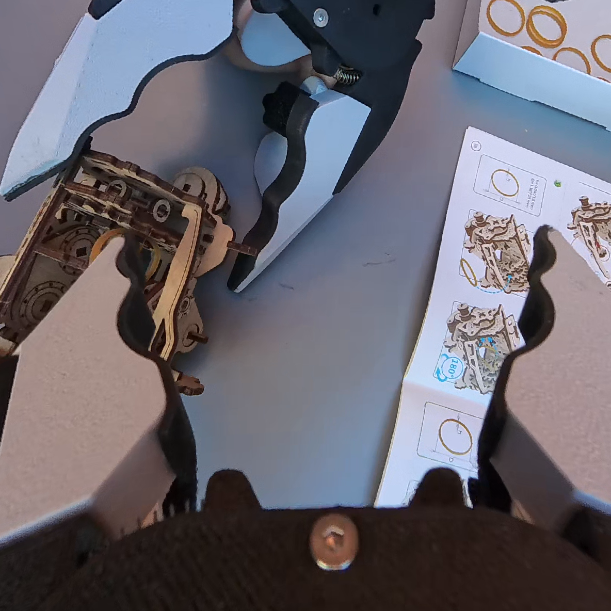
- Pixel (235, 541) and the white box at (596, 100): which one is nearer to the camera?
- pixel (235, 541)
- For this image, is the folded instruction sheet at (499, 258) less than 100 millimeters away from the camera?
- no
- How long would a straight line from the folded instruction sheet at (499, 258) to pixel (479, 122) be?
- 85 millimeters
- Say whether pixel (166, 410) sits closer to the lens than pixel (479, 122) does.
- yes
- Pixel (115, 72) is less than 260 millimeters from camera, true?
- yes
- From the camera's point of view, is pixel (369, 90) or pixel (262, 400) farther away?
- pixel (262, 400)
